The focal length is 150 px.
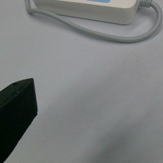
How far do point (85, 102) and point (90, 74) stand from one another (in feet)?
0.114

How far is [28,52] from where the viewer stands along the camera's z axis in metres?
0.223

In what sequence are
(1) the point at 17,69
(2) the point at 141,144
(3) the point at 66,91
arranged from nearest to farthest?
(2) the point at 141,144 < (3) the point at 66,91 < (1) the point at 17,69

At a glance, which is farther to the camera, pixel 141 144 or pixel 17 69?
pixel 17 69

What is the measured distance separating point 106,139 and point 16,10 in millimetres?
267

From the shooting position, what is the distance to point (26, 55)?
0.722ft

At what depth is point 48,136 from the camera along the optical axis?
0.160 meters

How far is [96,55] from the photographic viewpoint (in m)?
0.192

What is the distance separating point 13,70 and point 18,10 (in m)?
0.128

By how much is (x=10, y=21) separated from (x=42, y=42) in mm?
87

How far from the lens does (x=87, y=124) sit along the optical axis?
0.512ft

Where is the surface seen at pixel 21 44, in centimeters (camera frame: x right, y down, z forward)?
(-8.9, -5.6, 23.3)

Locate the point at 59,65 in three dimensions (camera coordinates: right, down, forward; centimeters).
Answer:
(-2.8, -2.1, 19.9)

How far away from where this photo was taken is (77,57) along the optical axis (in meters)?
0.198

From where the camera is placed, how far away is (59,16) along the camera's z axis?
223mm

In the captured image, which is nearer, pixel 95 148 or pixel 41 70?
pixel 95 148

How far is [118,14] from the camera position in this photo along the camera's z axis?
0.631ft

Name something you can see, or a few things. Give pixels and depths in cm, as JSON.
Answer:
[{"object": "power strip", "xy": [89, 8], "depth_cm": 20.4}]
